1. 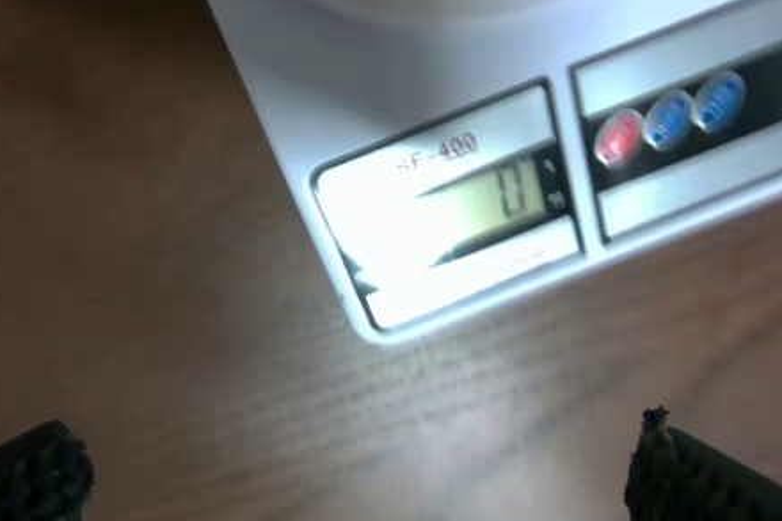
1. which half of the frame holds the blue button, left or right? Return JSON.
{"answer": "right"}
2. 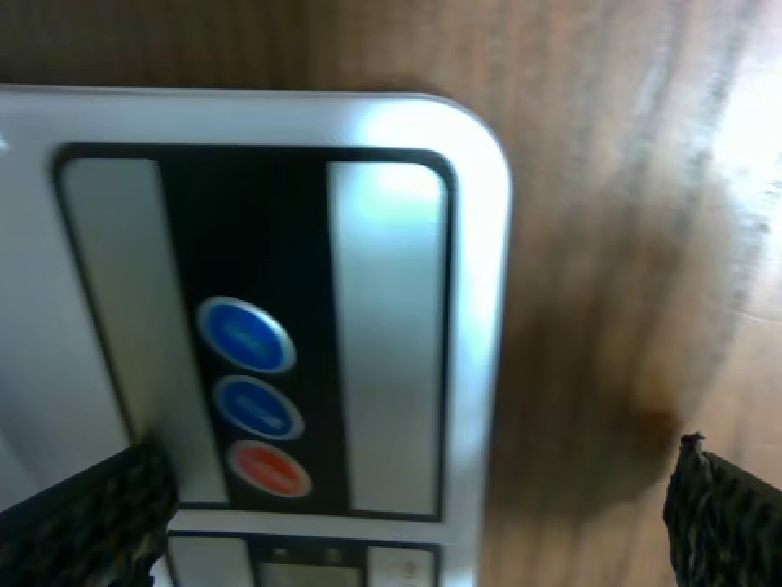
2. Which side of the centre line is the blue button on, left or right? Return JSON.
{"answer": "left"}
